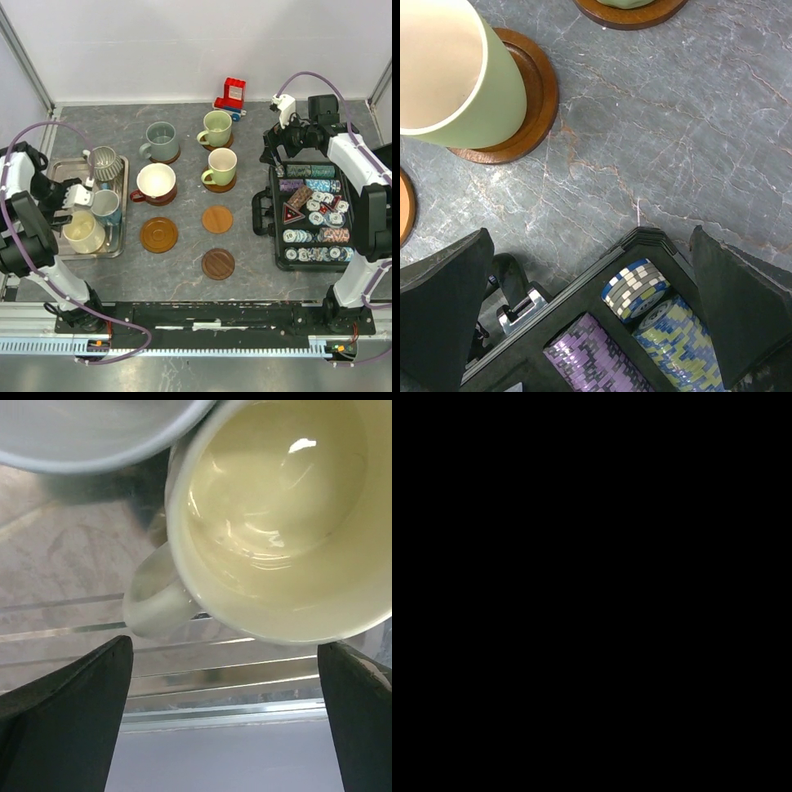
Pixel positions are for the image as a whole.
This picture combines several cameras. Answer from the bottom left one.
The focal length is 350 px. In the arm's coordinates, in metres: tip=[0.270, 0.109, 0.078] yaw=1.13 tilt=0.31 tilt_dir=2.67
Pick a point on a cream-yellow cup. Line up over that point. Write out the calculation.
Cream-yellow cup: at (318, 514)
Where the gripper would land: (223, 564)
Offset right in the image ≈ 0.051 m
Offset up in the image ≈ 0.032 m
Image right, in the arm's axes = (cos(yaw), sin(yaw)) = (cos(1.13), sin(1.13)) = (0.427, 0.904)
Image up, in the arm's axes = (-sin(yaw), cos(yaw)) = (-0.904, 0.427)
Move = offset right · image right + offset up · image up = 0.051 · (0.427, 0.904) + 0.032 · (-0.904, 0.427) = (-0.007, 0.060) m
Target = tip + move = (0.270, 0.109) + (-0.007, 0.060) = (0.263, 0.169) m
Distance to move = √((-0.007)² + 0.060²) = 0.060 m
Lined up before moving (within 0.02 m)? 0.060 ≥ 0.02, so no
